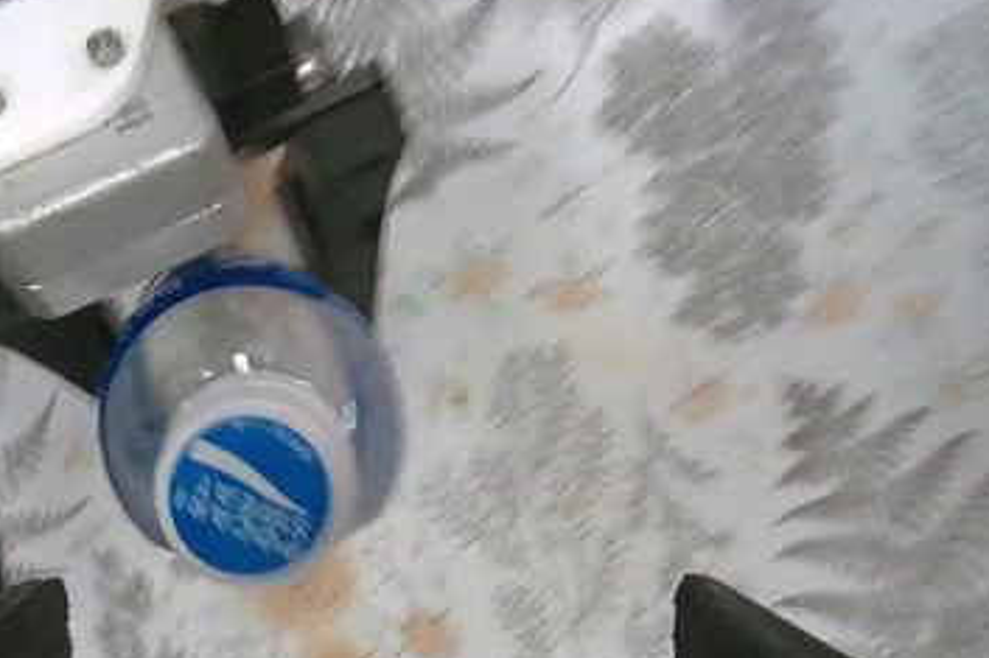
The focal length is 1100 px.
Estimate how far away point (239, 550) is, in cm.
16.5
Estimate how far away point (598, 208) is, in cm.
40.1
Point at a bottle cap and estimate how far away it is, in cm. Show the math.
Location: (256, 477)
Endpoints: (256, 373), (256, 583)
Span in pixels = 583 - 373 = 210 px
Real span ≈ 3.2 cm
Depth = focal length · real span / span in pixels = 1100 · 3.2 / 210 = 16.8 cm
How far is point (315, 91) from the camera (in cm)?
22.3
